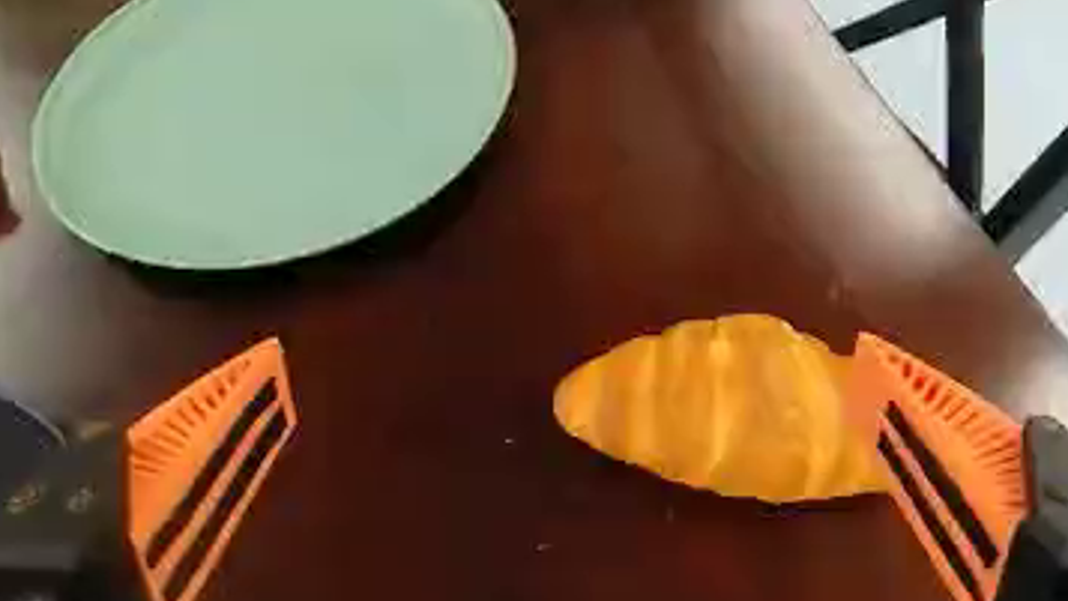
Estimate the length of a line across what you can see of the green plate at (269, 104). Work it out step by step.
True size ≈ 25.4 cm
Opposite edges: (35, 163), (514, 44)
Apparent size = sqrt((514 - 35)^2 + (163 - 44)^2) = 494 px
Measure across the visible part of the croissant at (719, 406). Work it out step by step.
True size ≈ 5.9 cm
Opposite edges: (719, 321), (719, 491)
Apparent size = 491 - 321 = 170 px
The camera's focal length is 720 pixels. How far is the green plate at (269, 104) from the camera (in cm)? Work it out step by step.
Distance = focal length * true size / apparent size = 720 * 25.4 / 494 = 37.0 cm
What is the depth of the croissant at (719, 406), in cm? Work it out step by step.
Distance = focal length * true size / apparent size = 720 * 5.9 / 170 = 25.0 cm
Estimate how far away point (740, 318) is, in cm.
26.8
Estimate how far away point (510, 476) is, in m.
0.273
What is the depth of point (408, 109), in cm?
38.1
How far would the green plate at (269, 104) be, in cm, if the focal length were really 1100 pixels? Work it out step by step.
Distance = focal length * true size / apparent size = 1100 * 25.4 / 494 = 56.6 cm
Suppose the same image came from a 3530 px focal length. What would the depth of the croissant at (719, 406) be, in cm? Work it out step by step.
Distance = focal length * true size / apparent size = 3530 * 5.9 / 170 = 122.5 cm
